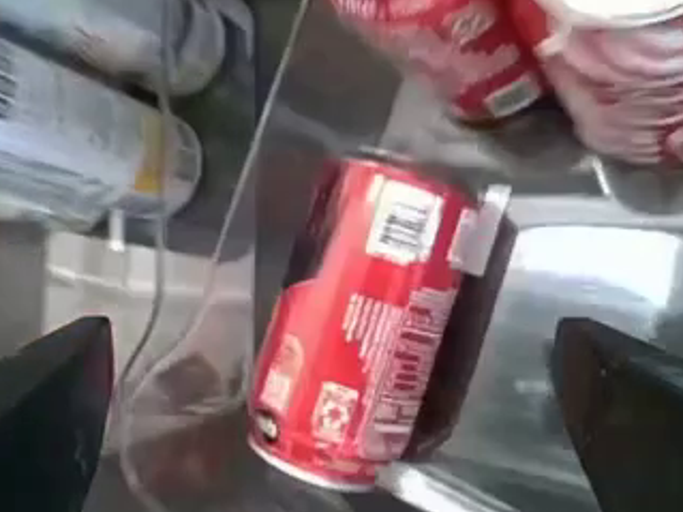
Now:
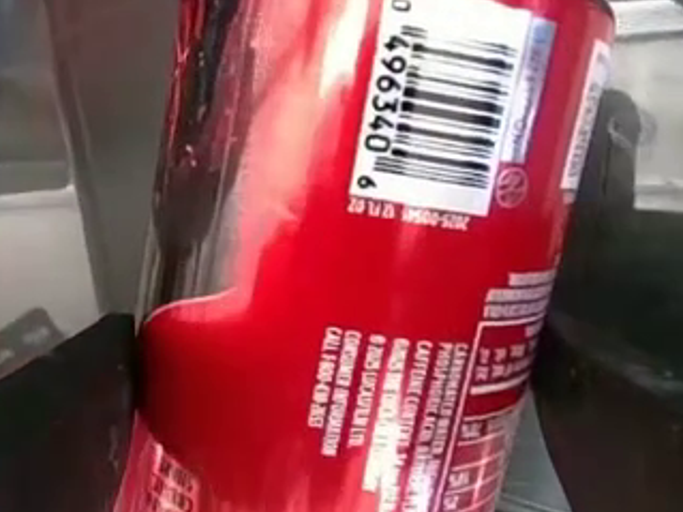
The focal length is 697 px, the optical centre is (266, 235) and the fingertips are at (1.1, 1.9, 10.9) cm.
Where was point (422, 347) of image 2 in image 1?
[386, 306]
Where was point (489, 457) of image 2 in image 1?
[414, 362]
